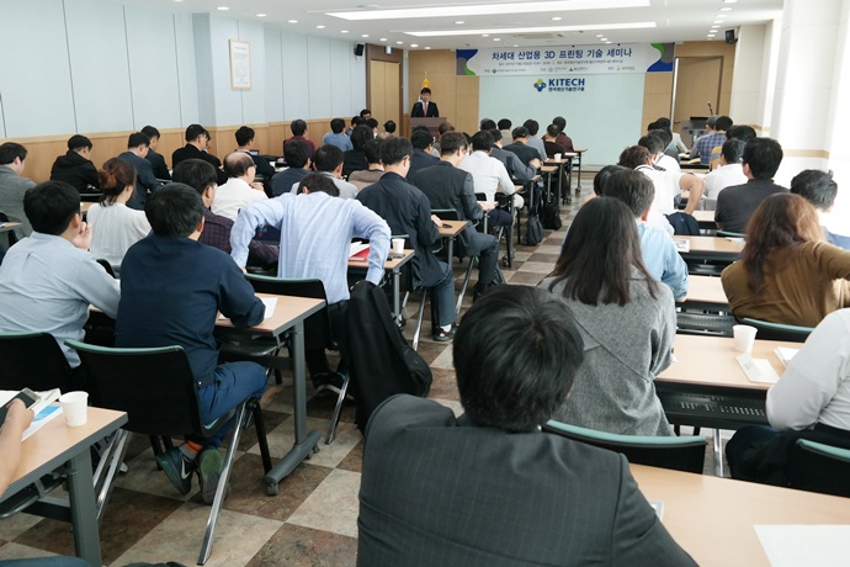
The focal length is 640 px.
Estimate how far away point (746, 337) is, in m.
2.150
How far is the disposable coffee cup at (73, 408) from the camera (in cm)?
182.7
